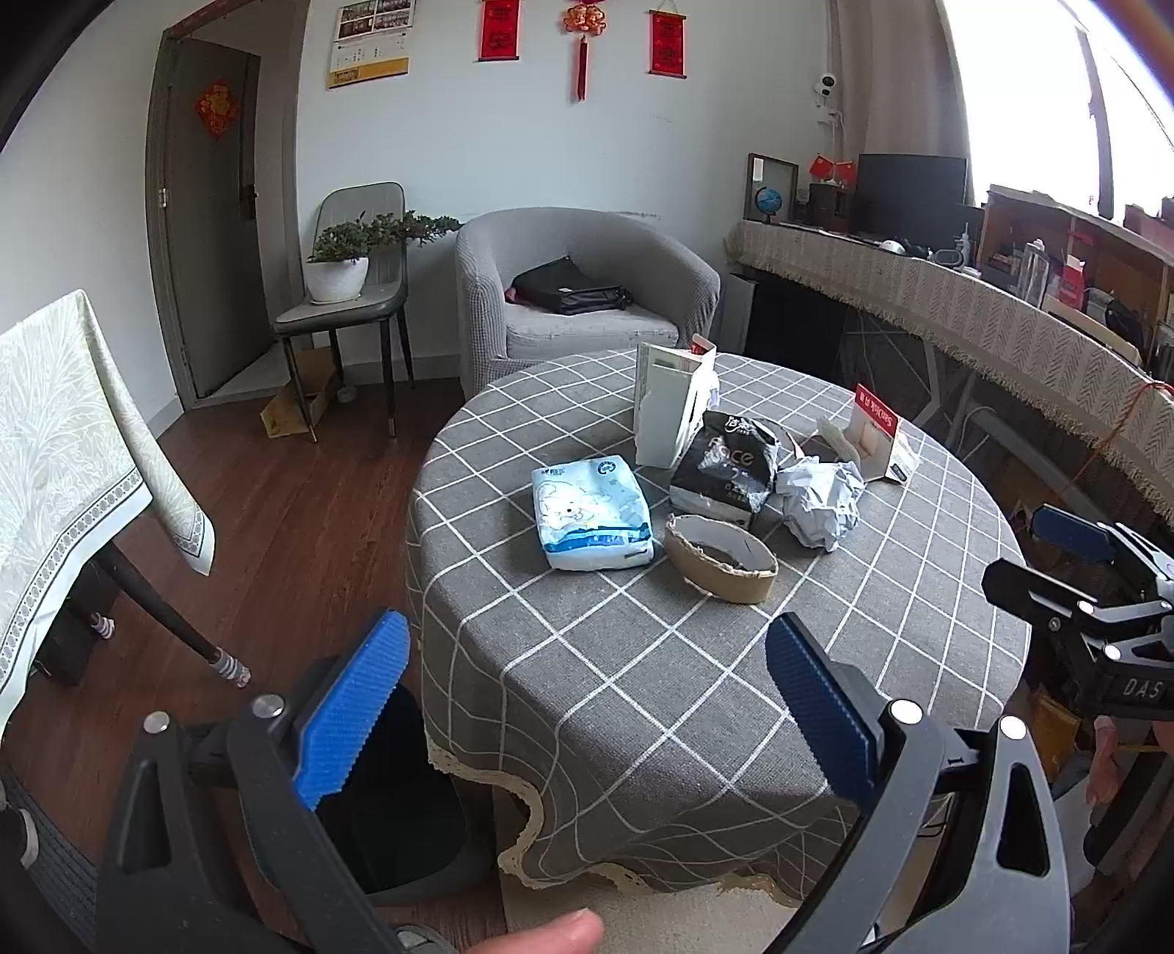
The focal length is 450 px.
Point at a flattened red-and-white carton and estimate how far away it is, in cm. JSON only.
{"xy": [869, 439], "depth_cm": 31.7}
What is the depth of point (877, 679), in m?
0.164
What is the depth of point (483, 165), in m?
1.294
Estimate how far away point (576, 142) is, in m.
1.289
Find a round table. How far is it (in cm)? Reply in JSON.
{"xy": [734, 696], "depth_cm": 16.4}
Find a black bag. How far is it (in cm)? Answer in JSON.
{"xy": [726, 470], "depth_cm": 25.5}
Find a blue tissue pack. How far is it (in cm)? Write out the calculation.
Position in the image: (593, 511)
Opposite edges: (535, 524), (648, 507)
Span in pixels = √((648 − 535)² + (524 − 507)²) = 114 px
Physical span ≈ 5.9 cm
Distance from the camera = focal length × physical span ÷ span in pixels = 450 × 5.9 ÷ 114 = 23.3 cm
